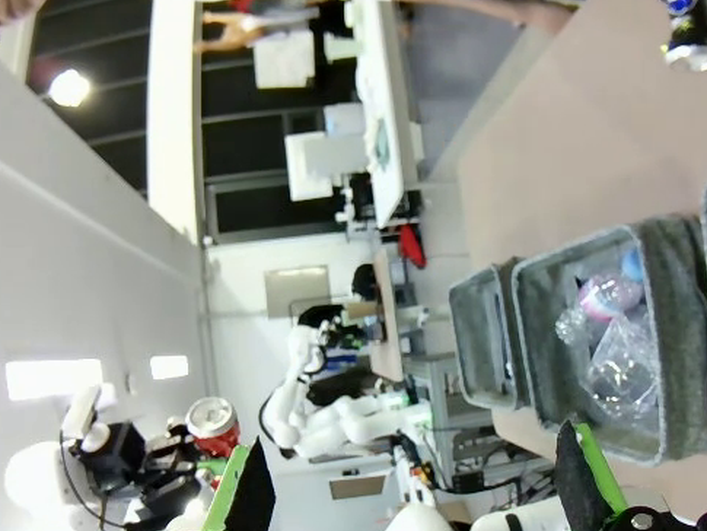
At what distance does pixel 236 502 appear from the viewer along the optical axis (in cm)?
11.5

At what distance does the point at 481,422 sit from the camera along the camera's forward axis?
7.611 ft

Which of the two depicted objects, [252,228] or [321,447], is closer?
[321,447]

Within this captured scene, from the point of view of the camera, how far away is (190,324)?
17.545ft

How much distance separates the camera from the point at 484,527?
2.794ft

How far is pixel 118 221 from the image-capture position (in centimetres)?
374.2

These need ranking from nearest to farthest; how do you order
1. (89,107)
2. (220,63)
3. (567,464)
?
(567,464), (89,107), (220,63)

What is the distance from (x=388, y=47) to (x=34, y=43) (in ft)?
19.294

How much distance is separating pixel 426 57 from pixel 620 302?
410.7cm

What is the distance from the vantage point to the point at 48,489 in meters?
0.517

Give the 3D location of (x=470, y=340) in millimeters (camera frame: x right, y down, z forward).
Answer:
(221, 142, 993)

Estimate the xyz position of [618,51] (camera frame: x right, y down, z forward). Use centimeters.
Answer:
(28.1, -23.7, 49.9)

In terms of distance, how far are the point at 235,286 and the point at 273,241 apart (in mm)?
652

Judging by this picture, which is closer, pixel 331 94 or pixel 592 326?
pixel 592 326

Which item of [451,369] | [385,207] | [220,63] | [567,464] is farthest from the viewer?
[220,63]

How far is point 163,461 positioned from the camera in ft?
1.782

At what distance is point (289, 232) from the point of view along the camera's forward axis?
5.938 m

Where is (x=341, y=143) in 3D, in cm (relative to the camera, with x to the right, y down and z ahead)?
(-12.3, -118.1, 511.8)

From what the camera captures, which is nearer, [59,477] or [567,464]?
[567,464]

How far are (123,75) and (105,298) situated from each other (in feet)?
11.190

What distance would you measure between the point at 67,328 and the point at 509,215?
2.687m

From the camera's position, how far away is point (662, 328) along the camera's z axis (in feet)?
1.275

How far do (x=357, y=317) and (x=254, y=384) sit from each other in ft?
11.137
